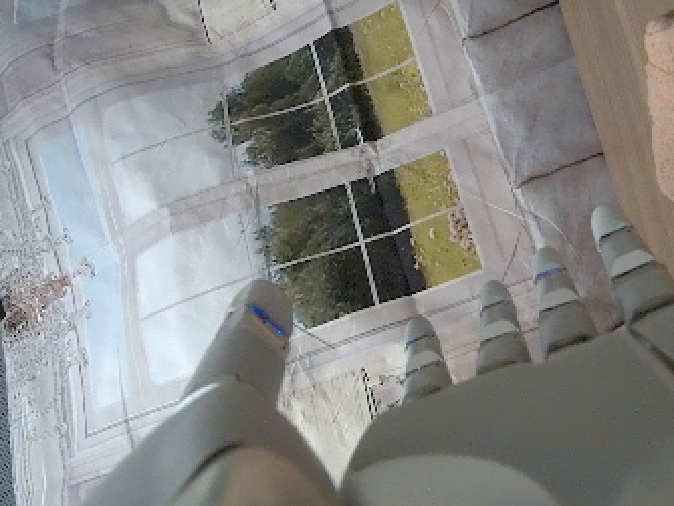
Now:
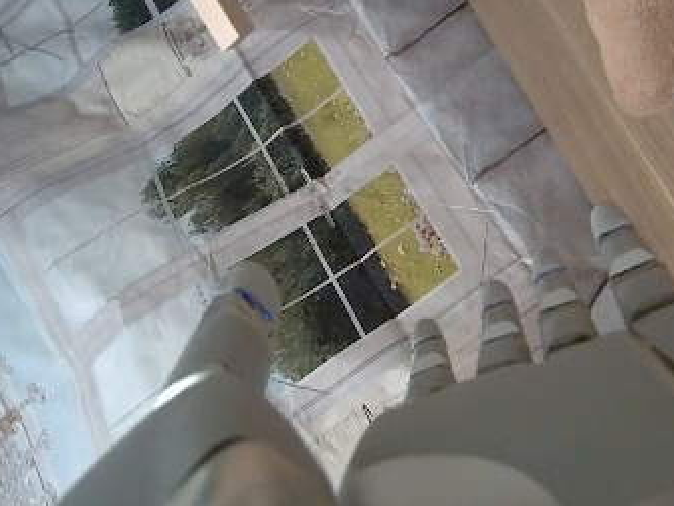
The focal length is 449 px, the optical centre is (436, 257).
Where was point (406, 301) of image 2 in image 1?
[425, 283]
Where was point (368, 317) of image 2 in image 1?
[386, 288]
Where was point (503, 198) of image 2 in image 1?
[542, 210]
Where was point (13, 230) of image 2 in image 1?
[92, 117]
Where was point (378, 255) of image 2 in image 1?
[409, 232]
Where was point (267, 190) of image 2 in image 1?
[321, 141]
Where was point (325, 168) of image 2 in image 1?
[380, 133]
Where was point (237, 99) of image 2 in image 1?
[312, 44]
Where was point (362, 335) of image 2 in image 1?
[376, 304]
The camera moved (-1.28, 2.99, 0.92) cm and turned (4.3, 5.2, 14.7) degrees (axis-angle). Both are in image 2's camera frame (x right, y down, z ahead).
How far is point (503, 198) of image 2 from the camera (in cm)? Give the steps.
Match in image 1: (542, 210)
Lens distortion: small
With the camera's turn undone = (542, 210) rotated by (-4.3, -5.2, -14.7) degrees = (489, 224)
Disparity in y = 224 − 198 = 26 px
Pixels from centre = 224 − 257 = -33 px
Depth = (focal length × move down − pixels from centre × move ahead) / disparity = (449 × 2.99 − (-33) × 0.92) / 26 = (1342.51 − (-30.36)) / 26 = 1372.87 / 26 = 52.8 cm
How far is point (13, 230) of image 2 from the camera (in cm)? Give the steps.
Match in image 1: (92, 117)
Lens distortion: small, but non-square pixels can throw off triangulation
Estimated depth ≈ 54.9 cm
